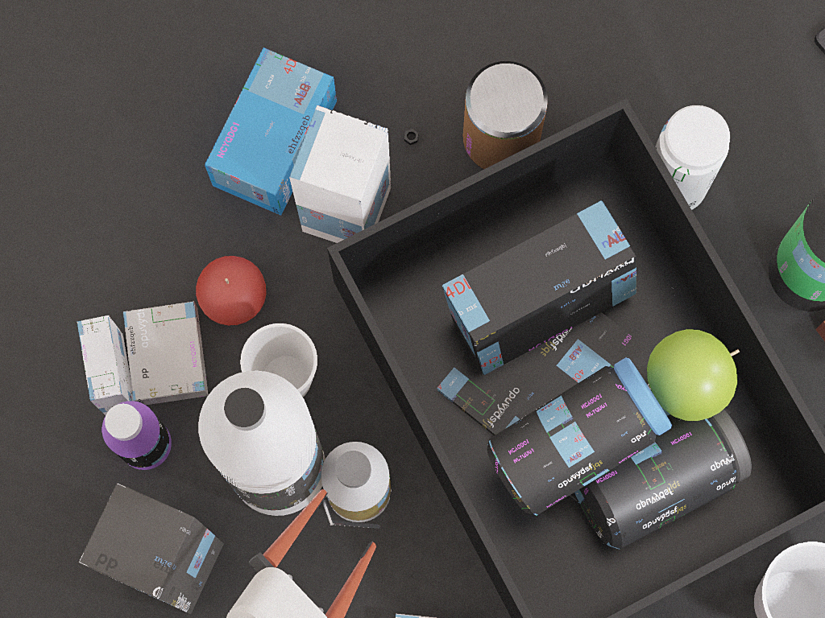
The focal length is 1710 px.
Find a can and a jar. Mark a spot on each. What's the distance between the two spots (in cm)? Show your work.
Can: at (503, 112), depth ≈ 153.6 cm
Jar: at (577, 437), depth ≈ 141.5 cm
Offset in the image plane ≈ 28.9 cm
Depth offset = 153.6 - 141.5 = 12.1 cm
Total distance = √(offset in the image plane² + depth offset²) = √(28.9² + 12.1²) = 31.3 cm
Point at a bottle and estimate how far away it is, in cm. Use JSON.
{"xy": [356, 481], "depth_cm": 142.9}
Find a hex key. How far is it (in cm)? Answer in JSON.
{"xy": [345, 523], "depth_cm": 136.1}
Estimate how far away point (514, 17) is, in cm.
167.6
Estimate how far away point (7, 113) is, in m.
1.655
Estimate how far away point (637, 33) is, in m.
1.671
